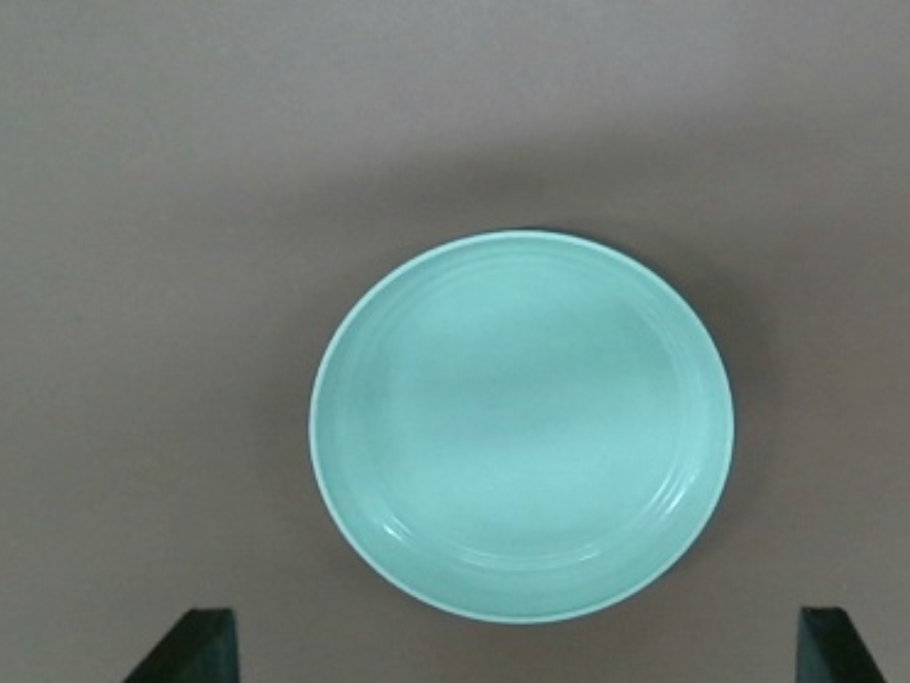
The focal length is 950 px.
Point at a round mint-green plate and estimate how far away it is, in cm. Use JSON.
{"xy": [527, 424], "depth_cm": 46.3}
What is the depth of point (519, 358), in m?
0.455
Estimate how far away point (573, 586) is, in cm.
46.9
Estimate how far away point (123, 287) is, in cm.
44.2
